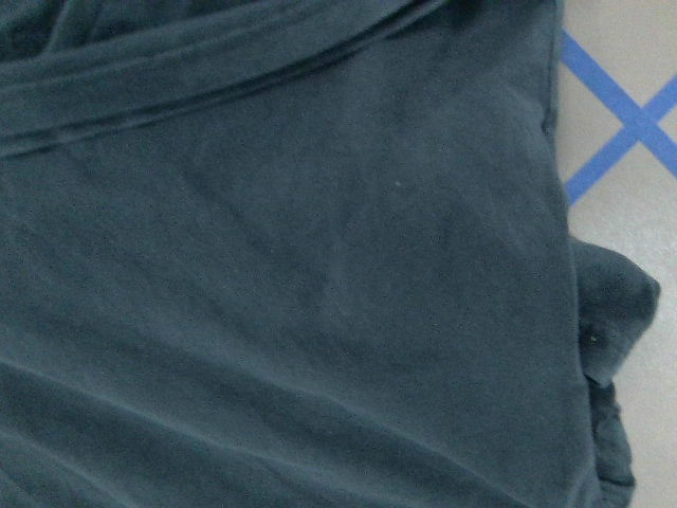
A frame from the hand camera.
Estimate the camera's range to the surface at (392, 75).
About 23.0 cm
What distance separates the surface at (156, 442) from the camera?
About 27.9 cm
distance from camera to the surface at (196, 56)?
About 22.7 cm
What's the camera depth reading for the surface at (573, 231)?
About 24.0 cm
